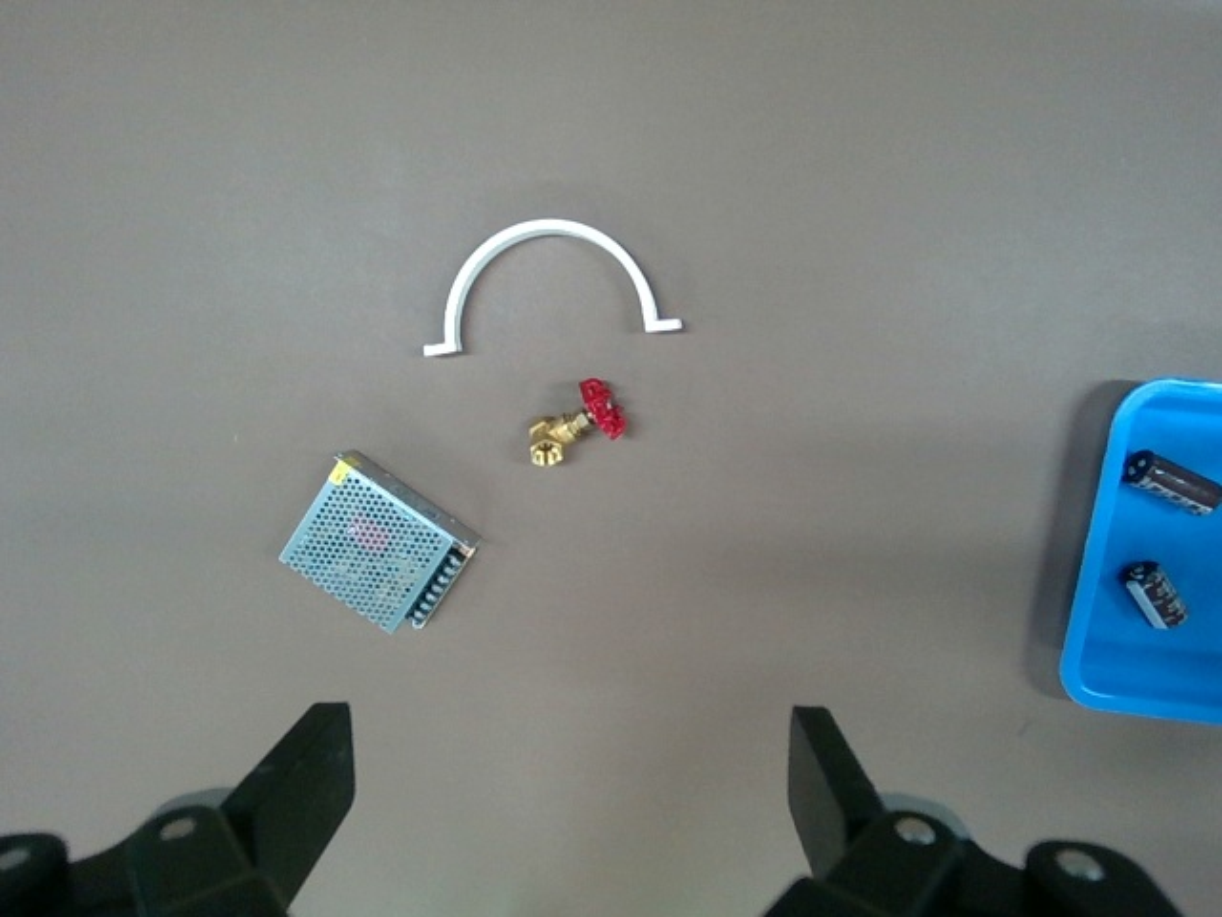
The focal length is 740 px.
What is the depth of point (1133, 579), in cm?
57.0
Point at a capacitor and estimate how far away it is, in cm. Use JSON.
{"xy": [1148, 581], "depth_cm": 56.5}
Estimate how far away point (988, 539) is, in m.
0.598
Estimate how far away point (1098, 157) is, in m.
0.548
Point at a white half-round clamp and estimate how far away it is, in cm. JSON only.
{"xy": [537, 228], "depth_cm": 55.8}
